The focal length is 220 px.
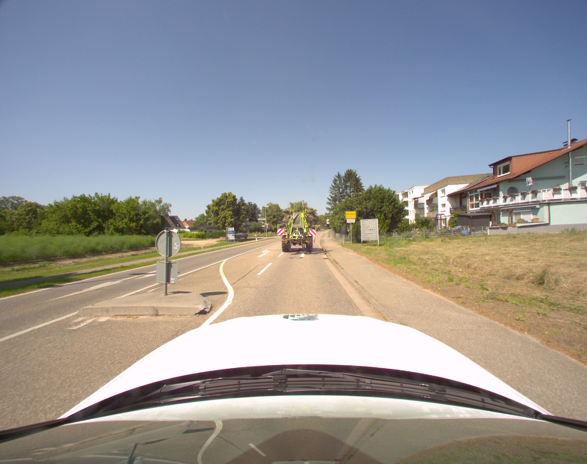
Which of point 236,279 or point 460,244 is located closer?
point 236,279

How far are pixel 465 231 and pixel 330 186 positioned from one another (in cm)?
5077

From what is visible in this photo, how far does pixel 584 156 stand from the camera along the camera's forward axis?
22.8 metres

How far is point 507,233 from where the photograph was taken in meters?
19.9

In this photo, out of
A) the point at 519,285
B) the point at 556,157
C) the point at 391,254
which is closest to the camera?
the point at 519,285

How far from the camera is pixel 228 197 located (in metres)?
43.8

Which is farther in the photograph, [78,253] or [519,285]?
[78,253]

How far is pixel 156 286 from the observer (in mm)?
6479

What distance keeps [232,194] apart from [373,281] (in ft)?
136

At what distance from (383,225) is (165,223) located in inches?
2418

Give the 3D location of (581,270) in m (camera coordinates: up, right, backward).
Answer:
(-1.17, 8.49, -6.57)

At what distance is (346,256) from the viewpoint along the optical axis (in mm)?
12616

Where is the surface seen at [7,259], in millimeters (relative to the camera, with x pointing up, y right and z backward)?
(-1815, -18653, -14141)

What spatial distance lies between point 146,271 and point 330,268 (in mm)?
7576

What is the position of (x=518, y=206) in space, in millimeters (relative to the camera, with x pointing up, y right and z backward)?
(2377, 22210, -22102)

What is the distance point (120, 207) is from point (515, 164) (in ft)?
260

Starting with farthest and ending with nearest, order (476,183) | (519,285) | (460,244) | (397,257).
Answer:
(476,183) → (460,244) → (397,257) → (519,285)

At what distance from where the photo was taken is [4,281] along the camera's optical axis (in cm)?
991

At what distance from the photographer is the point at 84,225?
5447cm

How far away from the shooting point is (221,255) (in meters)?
14.7

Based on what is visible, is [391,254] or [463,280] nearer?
[463,280]

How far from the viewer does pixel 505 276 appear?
587 cm

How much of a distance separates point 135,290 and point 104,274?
12.3ft
